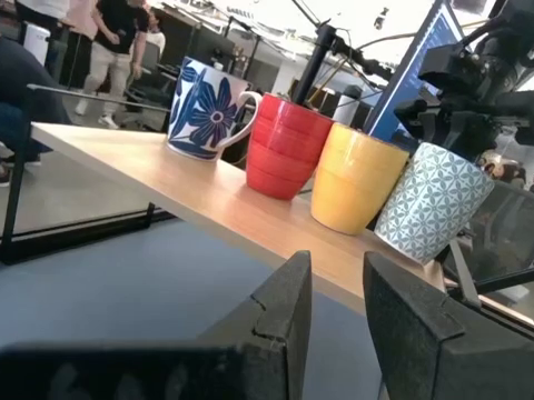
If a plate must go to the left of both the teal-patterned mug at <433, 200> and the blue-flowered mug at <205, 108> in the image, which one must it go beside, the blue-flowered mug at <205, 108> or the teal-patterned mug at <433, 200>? The blue-flowered mug
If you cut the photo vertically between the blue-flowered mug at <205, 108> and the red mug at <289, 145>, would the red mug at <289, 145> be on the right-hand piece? Yes
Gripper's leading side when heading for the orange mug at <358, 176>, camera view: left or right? Right
